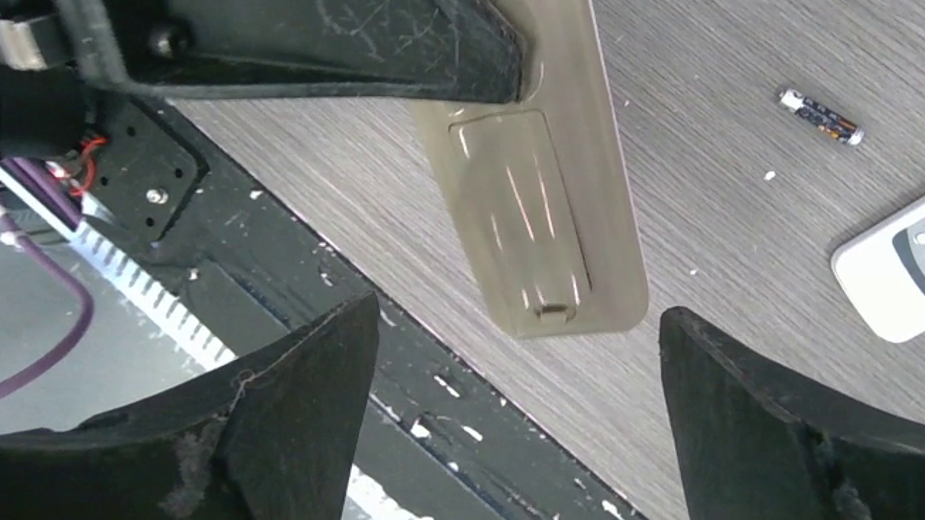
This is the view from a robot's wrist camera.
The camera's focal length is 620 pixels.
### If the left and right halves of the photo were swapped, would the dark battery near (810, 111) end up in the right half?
no

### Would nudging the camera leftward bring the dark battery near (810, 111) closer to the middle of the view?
no

